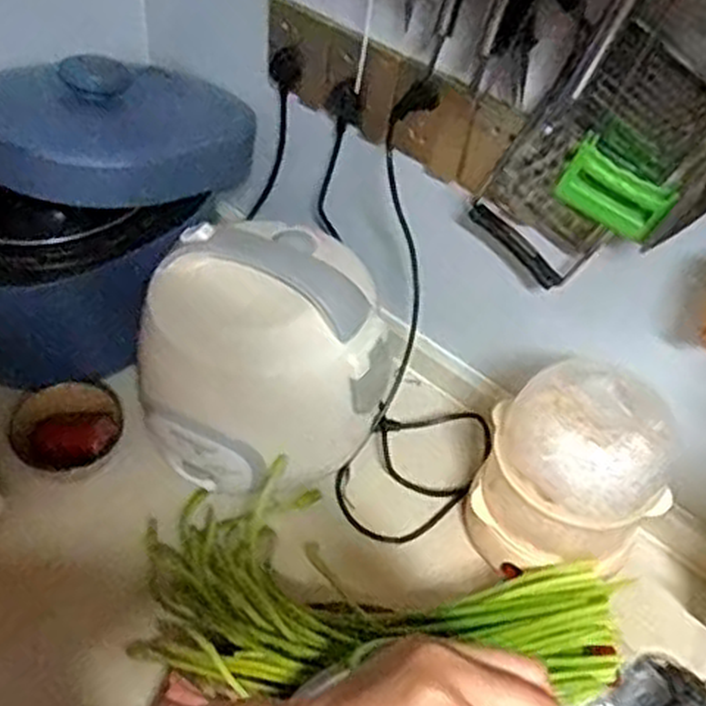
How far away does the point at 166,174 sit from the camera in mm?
887

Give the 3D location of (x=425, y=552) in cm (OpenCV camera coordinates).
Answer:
(6.9, 19.5, 81.9)

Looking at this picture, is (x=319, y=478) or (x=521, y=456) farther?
(x=319, y=478)

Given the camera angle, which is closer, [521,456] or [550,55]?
[550,55]

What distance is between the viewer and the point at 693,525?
0.802 metres

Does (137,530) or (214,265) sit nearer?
(214,265)

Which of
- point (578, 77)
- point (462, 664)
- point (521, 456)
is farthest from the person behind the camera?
point (521, 456)

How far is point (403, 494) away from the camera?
2.768ft

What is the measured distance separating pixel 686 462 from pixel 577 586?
0.172 m

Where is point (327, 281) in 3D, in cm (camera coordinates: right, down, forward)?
(-2.5, -6.5, 75.7)

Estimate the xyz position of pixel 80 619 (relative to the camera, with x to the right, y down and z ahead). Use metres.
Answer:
(-0.264, 0.259, 0.774)

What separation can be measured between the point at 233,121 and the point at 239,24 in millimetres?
122

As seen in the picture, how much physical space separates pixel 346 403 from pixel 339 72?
32.5 centimetres

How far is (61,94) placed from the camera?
2.721 feet

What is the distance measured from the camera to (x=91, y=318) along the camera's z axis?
86.5 centimetres

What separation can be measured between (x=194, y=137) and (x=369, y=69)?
0.226m

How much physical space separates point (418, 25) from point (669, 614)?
556 mm

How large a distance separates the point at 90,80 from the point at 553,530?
2.046 feet

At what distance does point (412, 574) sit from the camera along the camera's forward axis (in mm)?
808

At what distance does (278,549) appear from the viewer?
0.796m

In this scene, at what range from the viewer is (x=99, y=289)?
84.5cm

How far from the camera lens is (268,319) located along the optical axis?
0.719 meters

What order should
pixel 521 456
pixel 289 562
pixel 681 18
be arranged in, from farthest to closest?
pixel 289 562 > pixel 521 456 > pixel 681 18
